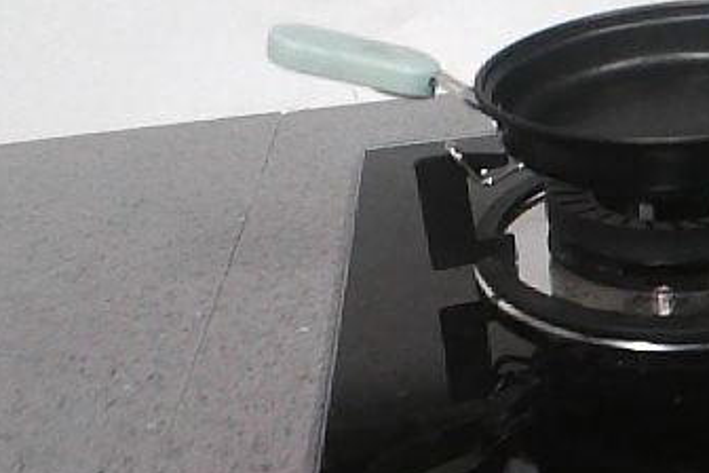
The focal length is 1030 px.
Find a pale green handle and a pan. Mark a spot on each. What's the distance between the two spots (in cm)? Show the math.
Pale green handle: at (397, 70), depth ~ 38.3 cm
Pan: at (682, 98), depth ~ 45.2 cm
Offset across the image ~ 11.8 cm
Depth offset = 45.2 - 38.3 = 6.9 cm
Straight-line distance = sqrt(offset across the image**2 + depth offset**2) = sqrt(11.8**2 + 6.9**2) = 13.7 cm
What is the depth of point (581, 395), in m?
0.368
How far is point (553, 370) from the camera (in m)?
0.384
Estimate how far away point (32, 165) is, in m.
0.647
